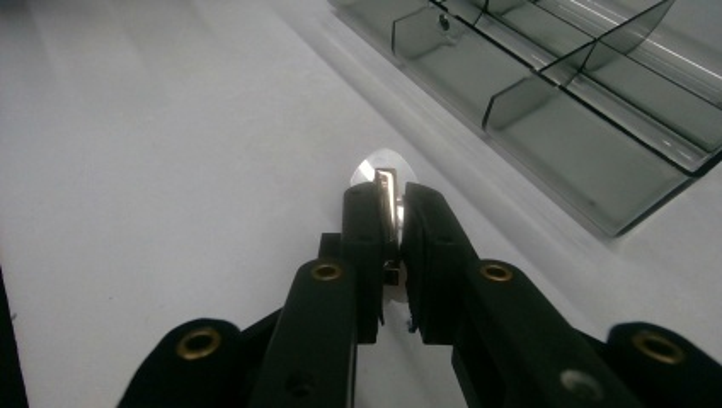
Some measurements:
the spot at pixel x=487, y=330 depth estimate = 59 mm
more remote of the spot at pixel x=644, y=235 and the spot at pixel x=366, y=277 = The spot at pixel x=644, y=235
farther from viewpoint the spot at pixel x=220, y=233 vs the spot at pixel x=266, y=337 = The spot at pixel x=220, y=233
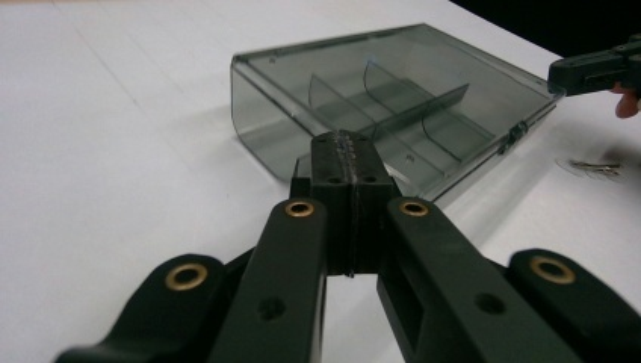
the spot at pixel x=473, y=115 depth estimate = 264 mm
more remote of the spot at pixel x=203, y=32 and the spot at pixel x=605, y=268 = The spot at pixel x=203, y=32
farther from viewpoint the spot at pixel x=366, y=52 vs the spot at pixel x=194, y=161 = The spot at pixel x=366, y=52
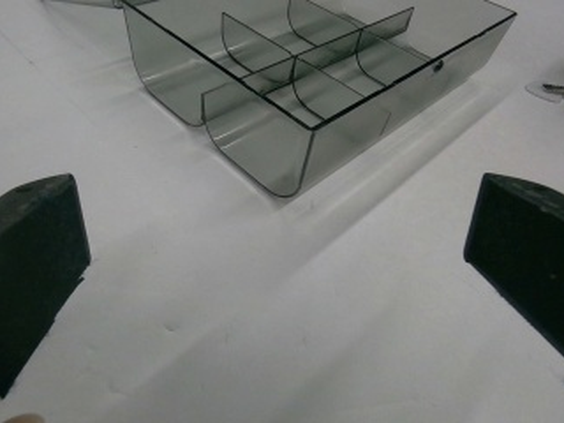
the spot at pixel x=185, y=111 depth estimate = 184 mm
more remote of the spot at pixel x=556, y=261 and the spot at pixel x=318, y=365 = The spot at pixel x=318, y=365
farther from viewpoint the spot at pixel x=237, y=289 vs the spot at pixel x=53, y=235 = The spot at pixel x=237, y=289
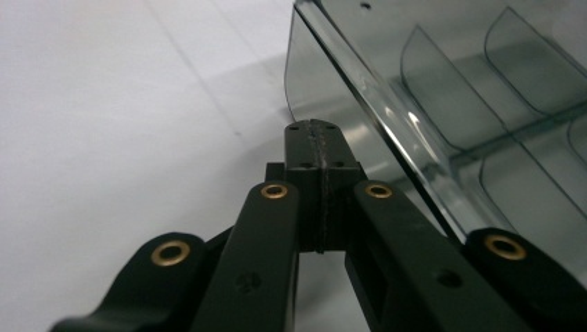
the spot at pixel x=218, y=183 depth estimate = 108 mm
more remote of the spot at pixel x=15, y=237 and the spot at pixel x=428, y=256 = The spot at pixel x=15, y=237
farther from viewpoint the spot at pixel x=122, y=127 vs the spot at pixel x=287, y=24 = The spot at pixel x=287, y=24
